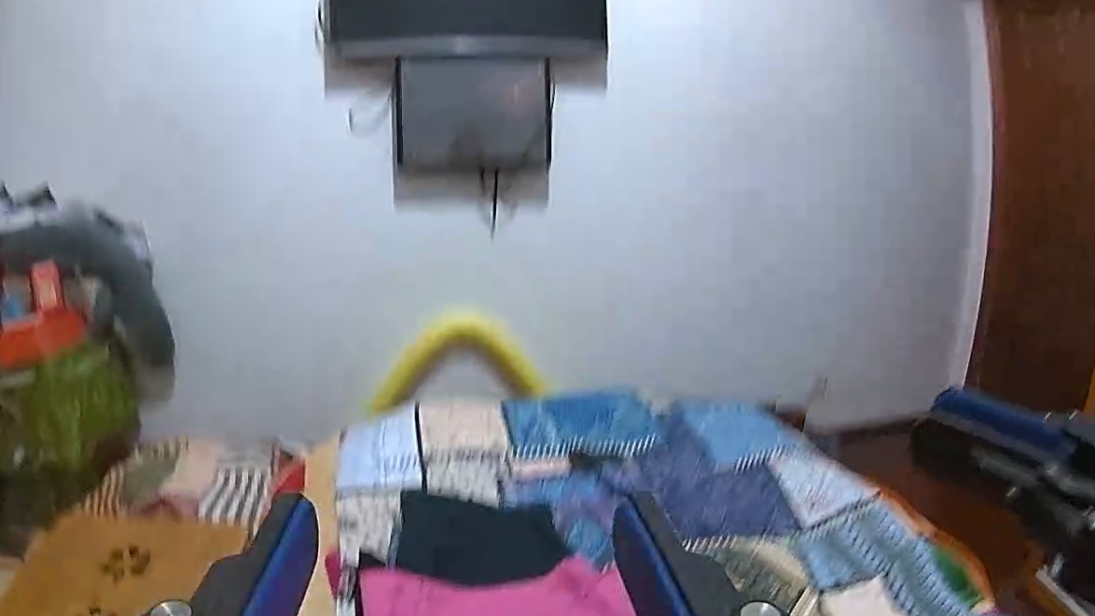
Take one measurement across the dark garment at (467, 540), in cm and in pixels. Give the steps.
Physical span ≈ 18.0 cm
Edges: (399, 533), (569, 552)
Span in the image = √((569 - 399)² + (552 - 533)²) = 171 px
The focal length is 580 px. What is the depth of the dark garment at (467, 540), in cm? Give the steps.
Depth = focal length · physical span / span in the image = 580 · 18.0 / 171 = 61.1 cm
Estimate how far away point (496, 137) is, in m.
1.38
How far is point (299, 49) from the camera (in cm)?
134.1
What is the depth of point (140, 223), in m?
1.44
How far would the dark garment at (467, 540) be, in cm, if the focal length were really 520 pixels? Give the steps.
Depth = focal length · physical span / span in the image = 520 · 18.0 / 171 = 54.7 cm
